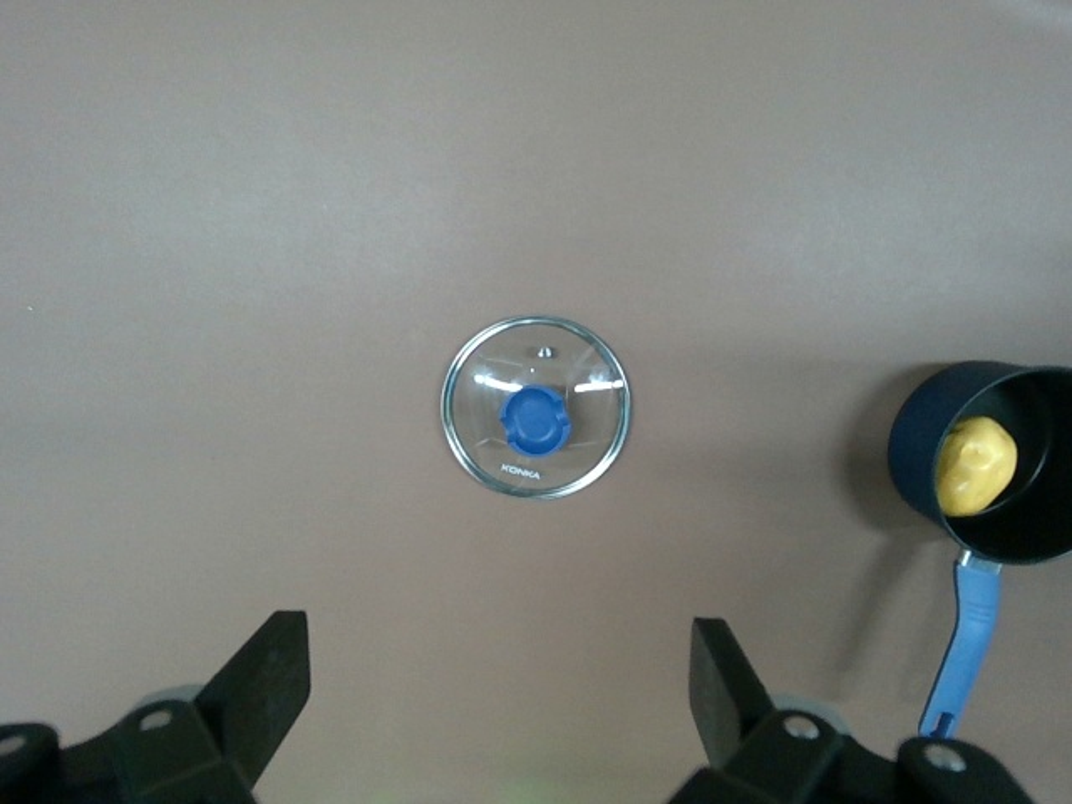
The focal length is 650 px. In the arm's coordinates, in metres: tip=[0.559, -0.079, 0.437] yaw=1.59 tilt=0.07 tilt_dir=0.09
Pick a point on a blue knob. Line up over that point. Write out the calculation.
Blue knob: pixel (533, 417)
Spot straight below the gripper: (527, 411)
Offset right in the image ≈ 0.006 m
Offset up in the image ≈ -0.005 m
Image right, in the arm's axes = (cos(yaw), sin(yaw)) = (cos(1.59), sin(1.59)) = (-0.019, 1.000)
Image up, in the arm's axes = (-sin(yaw), cos(yaw)) = (-1.000, -0.019)
Move = offset right × image right + offset up × image up = 0.006 × (-0.019, 1.000) + (-0.005) × (-1.000, -0.019) = (0.005, 0.006) m
Goal = tip + move = (0.559, -0.079) + (0.005, 0.006) = (0.564, -0.073) m
Length of the move = √(0.005² + 0.006²) = 0.008 m
Already lined up (within 0.02 m)? 0.008 < 0.02, so yes
